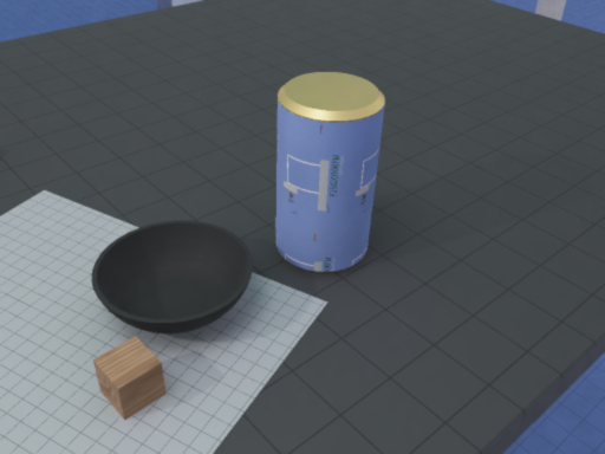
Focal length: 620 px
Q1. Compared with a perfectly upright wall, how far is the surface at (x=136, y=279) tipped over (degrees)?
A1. 52°

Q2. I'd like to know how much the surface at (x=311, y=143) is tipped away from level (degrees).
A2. 90°

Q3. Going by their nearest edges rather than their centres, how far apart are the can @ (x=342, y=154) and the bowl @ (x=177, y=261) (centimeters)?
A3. 3.1 cm

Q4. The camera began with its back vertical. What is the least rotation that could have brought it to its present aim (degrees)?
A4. 36°

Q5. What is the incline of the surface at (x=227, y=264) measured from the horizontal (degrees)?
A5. 52°

